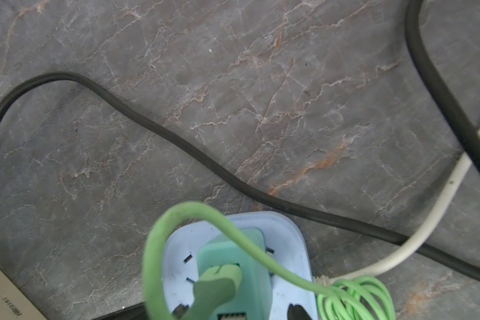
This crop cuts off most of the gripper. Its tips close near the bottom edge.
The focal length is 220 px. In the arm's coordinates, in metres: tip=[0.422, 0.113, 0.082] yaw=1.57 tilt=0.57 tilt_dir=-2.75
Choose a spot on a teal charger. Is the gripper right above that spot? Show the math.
Teal charger: at (258, 294)
Spot straight below the gripper: (239, 316)
Error right in the picture ≈ 0.009 m
Error up in the picture ≈ 0.011 m
Picture right, in the arm's axes = (cos(yaw), sin(yaw)) = (cos(1.57), sin(1.57)) = (0.001, 1.000)
Picture up, in the arm's axes = (-sin(yaw), cos(yaw)) = (-1.000, 0.001)
Move = error right * picture right + error up * picture up = 0.009 * (0.001, 1.000) + 0.011 * (-1.000, 0.001) = (-0.011, 0.009) m
Target = tip + move = (0.422, 0.113) + (-0.011, 0.009) = (0.411, 0.122) m
Length of the move = sqrt((-0.011)^2 + 0.009^2) = 0.014 m
Lined up (within 0.02 m)? 0.014 < 0.02, so yes
